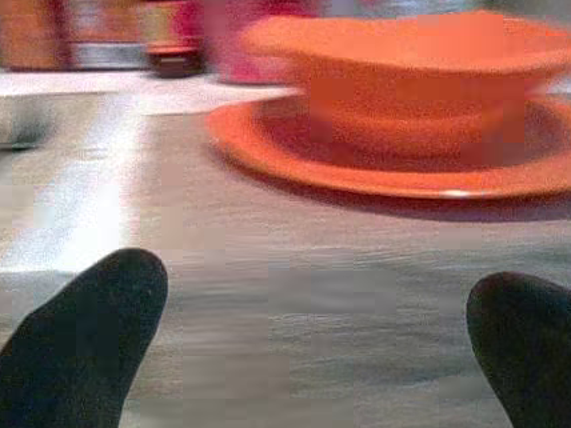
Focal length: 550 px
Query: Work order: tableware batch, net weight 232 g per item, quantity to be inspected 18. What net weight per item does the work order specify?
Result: 232 g
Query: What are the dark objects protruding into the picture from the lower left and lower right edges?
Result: The gripper's fingers
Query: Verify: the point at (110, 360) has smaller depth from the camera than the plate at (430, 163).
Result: Yes.
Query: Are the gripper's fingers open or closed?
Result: The gripper's fingers are open, with a wide gap between them.
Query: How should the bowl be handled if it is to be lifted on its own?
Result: Grasp it gently by the rim and lift it straight up, so that the dish beneath it is not disturbed.
